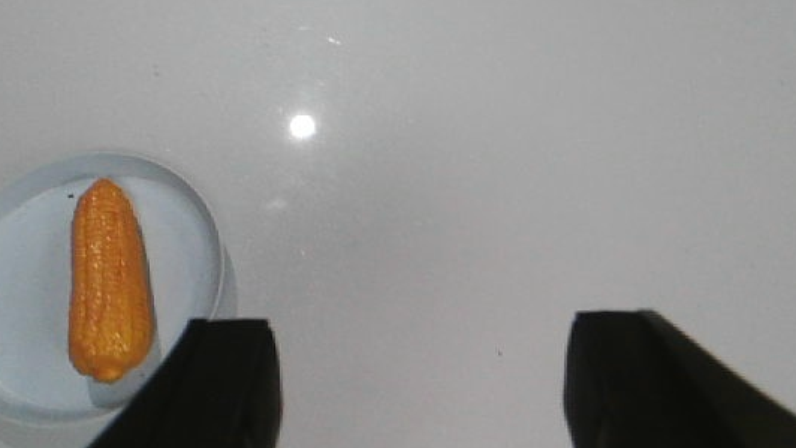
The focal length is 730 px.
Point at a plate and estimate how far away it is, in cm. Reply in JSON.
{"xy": [2, 295], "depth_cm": 49.7}
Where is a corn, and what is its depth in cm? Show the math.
Location: (108, 318)
Opposite edges: (111, 182), (111, 381)
Size in pixels = 381 − 182 = 199 px
Physical size ≈ 13.1 cm
Distance from the camera = focal length × physical size ÷ size in pixels = 730 × 13.1 ÷ 199 = 48.1 cm
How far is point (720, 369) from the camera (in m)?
0.094
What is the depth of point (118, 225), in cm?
48.1
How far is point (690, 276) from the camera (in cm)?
50.9
